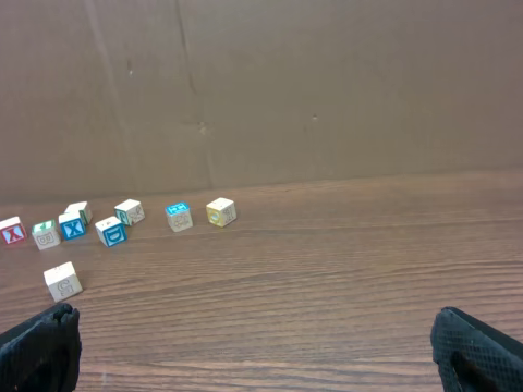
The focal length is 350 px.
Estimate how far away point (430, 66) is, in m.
0.536
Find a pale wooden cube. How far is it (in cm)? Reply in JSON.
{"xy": [62, 282], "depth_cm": 40.1}
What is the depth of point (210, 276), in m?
0.419
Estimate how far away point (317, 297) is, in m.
0.366
